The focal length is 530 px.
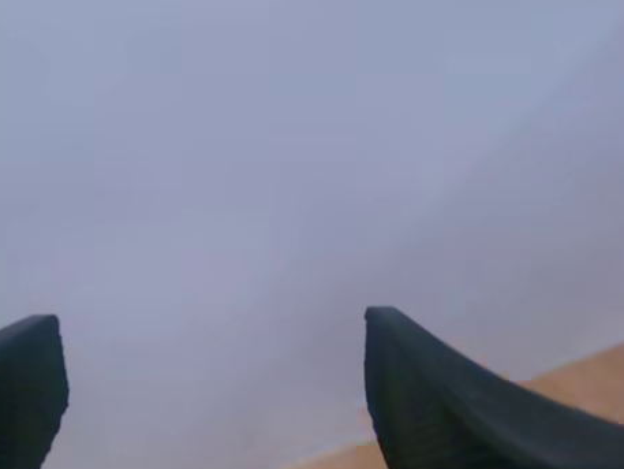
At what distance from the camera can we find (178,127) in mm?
246

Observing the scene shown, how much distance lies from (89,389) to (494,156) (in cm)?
30.0

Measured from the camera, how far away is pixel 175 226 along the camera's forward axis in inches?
11.09

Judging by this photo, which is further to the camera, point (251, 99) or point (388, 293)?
point (388, 293)

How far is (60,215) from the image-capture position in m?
0.251

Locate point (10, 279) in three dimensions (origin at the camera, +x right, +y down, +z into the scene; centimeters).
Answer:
(-15.5, 2.3, 26.3)

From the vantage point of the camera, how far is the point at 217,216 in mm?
288

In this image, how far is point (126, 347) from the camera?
1.072ft

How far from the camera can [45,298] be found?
0.279 meters

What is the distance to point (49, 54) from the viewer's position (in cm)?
20.5

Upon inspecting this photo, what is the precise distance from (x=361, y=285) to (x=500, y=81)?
0.517 ft

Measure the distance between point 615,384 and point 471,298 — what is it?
0.456 ft

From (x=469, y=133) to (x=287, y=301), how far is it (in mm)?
155

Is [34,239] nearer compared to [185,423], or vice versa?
[34,239]

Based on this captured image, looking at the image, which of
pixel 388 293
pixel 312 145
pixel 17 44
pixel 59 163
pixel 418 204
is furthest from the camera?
pixel 388 293

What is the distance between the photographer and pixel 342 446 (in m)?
0.434

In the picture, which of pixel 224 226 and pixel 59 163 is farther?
pixel 224 226

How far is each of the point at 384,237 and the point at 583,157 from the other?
15.1cm

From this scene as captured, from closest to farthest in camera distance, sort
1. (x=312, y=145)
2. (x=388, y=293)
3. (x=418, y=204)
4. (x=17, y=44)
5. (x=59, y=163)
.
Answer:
(x=17, y=44), (x=59, y=163), (x=312, y=145), (x=418, y=204), (x=388, y=293)

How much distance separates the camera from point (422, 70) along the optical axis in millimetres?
278

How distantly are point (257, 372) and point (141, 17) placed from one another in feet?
0.877

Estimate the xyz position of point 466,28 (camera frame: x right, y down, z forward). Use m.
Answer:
(0.078, -0.105, 0.272)

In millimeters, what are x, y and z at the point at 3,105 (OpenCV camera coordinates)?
(-128, -53, 210)
